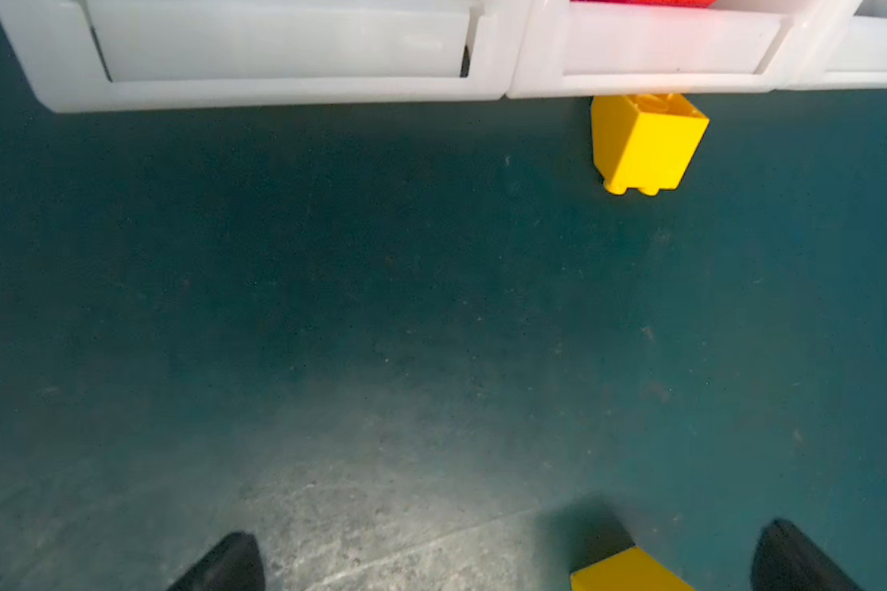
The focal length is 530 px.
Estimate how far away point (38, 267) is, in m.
0.15
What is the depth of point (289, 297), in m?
0.17
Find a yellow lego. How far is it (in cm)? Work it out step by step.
Location: (646, 130)
Edge pixels: (593, 146), (698, 144)
Span in pixels = √((698 - 593)² + (146 - 144)²) = 105 px
True span ≈ 3.9 cm
Distance from the camera = focal length × true span / span in pixels = 530 × 3.9 / 105 = 19.7 cm
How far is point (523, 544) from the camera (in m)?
0.20
